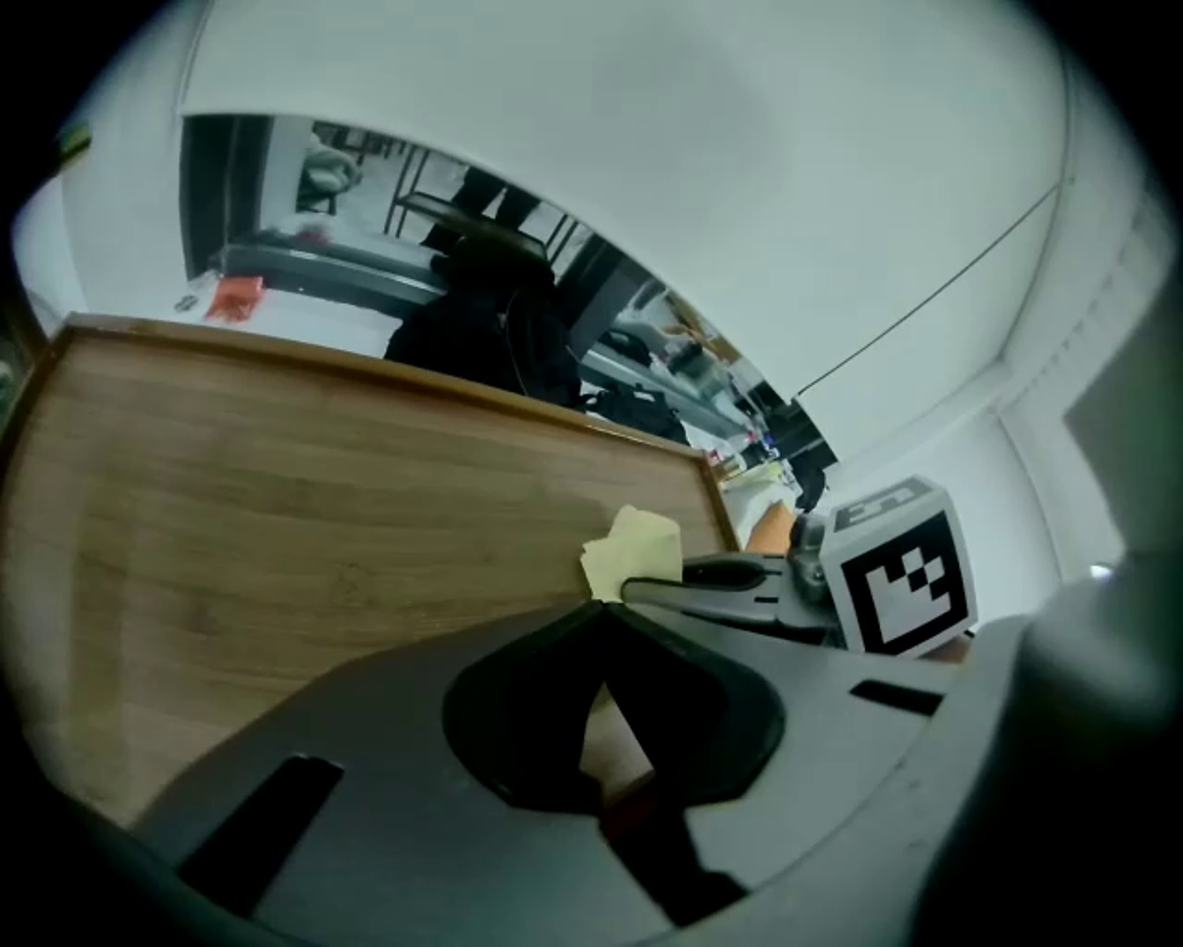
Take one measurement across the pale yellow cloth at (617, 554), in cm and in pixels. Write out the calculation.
Real span ~ 6.8 cm
Opposite edges: (582, 567), (678, 534)
Span in pixels = sqrt((678 - 582)**2 + (567 - 534)**2) = 102 px
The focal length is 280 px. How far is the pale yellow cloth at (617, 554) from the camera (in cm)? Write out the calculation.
Distance = focal length * real span / span in pixels = 280 * 6.8 / 102 = 18.7 cm
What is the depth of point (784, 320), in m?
0.602
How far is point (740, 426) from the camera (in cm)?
146.3
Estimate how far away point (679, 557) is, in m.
0.182
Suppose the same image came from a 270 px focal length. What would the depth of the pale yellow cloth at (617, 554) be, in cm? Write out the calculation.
Distance = focal length * real span / span in pixels = 270 * 6.8 / 102 = 18.0 cm
